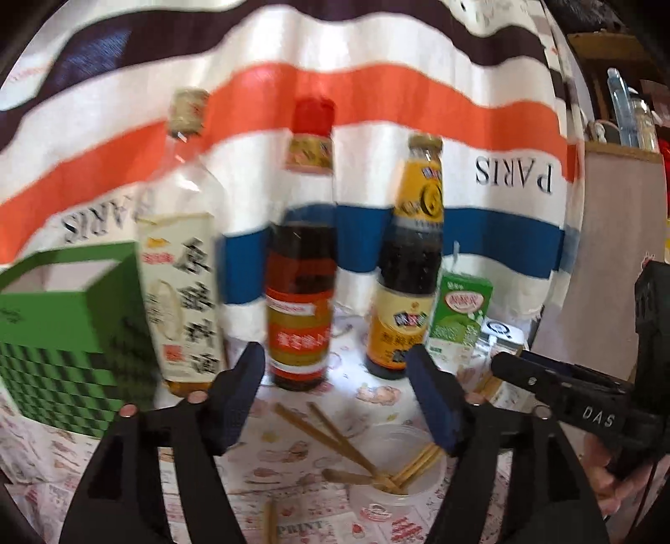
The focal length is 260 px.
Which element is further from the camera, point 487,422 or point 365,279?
point 365,279

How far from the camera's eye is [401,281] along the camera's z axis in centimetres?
22.4

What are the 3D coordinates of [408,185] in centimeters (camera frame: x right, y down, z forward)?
(6.5, -8.2, 20.9)

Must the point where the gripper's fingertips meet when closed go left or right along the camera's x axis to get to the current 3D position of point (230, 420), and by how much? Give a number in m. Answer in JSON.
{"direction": "left", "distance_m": 0.036}

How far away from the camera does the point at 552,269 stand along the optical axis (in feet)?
0.730

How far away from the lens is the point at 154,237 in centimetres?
14.2

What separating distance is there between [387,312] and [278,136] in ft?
0.598

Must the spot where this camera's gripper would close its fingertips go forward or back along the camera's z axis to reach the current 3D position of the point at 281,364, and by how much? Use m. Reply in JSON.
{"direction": "forward", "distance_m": 0.088}

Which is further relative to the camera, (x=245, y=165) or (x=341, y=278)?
(x=341, y=278)

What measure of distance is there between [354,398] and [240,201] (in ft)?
0.662

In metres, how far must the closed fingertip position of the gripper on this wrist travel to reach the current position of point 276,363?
0.112

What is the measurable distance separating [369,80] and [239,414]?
26.0cm

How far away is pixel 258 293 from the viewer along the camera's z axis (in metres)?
0.219

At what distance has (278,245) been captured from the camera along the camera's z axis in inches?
7.61

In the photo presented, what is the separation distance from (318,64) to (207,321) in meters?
0.252

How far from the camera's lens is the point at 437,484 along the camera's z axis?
0.166 m

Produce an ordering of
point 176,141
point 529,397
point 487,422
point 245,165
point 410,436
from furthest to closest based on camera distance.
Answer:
point 529,397
point 410,436
point 245,165
point 176,141
point 487,422

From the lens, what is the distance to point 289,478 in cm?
22.8

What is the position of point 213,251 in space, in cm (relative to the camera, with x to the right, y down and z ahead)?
(-8.3, -1.9, 16.3)

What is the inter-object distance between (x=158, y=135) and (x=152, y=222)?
12.3 centimetres

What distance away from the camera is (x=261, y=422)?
7.46 inches

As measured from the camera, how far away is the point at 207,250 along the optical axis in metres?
0.160

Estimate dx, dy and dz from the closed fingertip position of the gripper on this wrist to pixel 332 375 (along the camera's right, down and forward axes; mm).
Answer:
(-1, 65, 123)

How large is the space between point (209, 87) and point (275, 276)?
189mm

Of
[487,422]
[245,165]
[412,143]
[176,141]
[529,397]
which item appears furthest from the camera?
[529,397]

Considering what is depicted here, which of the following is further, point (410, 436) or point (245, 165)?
point (410, 436)

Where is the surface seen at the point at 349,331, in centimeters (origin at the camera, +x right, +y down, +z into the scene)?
(2.0, 6.7, 32.4)
